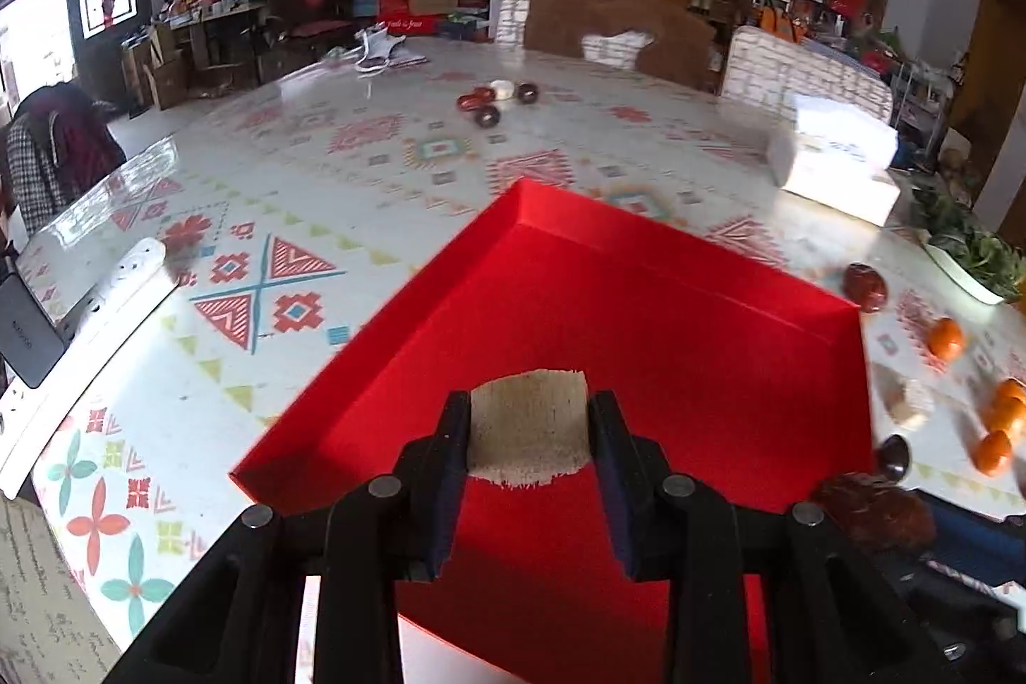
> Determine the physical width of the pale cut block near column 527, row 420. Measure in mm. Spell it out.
Twenty-nine millimetres.
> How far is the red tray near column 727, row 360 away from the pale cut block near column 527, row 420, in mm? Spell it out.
One hundred sixty millimetres.
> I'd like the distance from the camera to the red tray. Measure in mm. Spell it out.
Two hundred twenty millimetres.
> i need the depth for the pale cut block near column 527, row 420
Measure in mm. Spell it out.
One hundred three millimetres.
